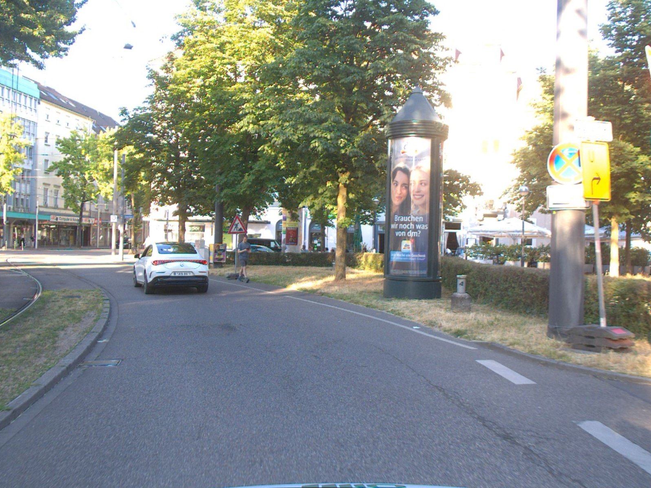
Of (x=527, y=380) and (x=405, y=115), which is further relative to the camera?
(x=405, y=115)

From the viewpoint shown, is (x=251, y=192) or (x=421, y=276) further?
(x=251, y=192)

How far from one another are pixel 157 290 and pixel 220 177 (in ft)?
40.1

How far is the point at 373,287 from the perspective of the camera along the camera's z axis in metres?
20.0

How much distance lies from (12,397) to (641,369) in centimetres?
681

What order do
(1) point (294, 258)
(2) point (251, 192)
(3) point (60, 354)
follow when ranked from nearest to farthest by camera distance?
1. (3) point (60, 354)
2. (2) point (251, 192)
3. (1) point (294, 258)

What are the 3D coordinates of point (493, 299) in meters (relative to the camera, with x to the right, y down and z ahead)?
(3.79, 1.20, 14.83)

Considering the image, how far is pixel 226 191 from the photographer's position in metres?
28.9

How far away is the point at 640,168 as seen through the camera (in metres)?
19.9

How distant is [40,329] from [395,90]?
1217 cm

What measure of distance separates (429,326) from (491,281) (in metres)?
3.34

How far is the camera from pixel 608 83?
20463mm

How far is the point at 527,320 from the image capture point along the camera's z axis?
11.7 m

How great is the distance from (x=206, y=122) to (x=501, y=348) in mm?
25184

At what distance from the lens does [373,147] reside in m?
19.8

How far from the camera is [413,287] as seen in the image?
16.8 metres

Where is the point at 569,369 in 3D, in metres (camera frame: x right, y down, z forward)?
(2.95, 1.44, 7.99)

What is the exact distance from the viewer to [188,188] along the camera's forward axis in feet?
126

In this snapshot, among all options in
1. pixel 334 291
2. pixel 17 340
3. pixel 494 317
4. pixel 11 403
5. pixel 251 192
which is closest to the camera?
pixel 11 403

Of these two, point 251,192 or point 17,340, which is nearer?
point 17,340

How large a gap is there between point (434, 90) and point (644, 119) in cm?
647

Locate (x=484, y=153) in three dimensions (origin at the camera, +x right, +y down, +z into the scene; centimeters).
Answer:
(1524, -824, 6292)

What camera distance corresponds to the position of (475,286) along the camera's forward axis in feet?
54.7
